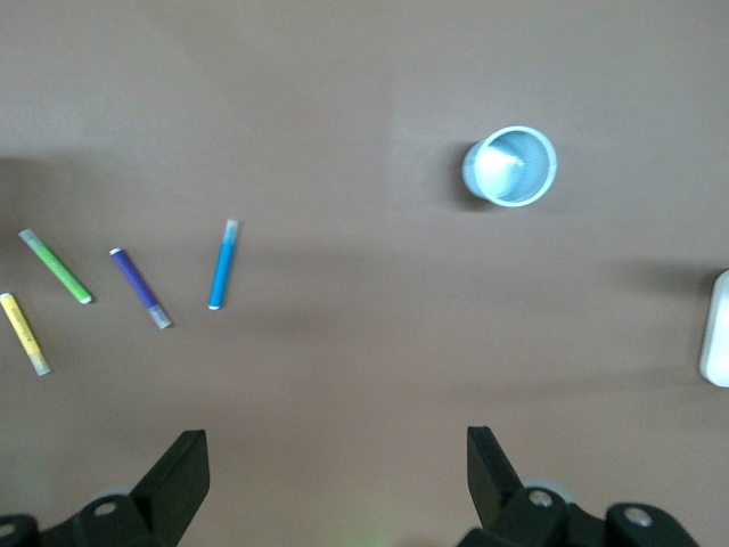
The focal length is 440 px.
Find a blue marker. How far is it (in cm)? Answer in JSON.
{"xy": [231, 227], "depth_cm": 61.5}
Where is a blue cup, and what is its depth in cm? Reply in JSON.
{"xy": [509, 168], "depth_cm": 57.9}
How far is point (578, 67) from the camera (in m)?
0.561
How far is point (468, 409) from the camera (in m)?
0.654
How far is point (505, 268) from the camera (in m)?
0.613
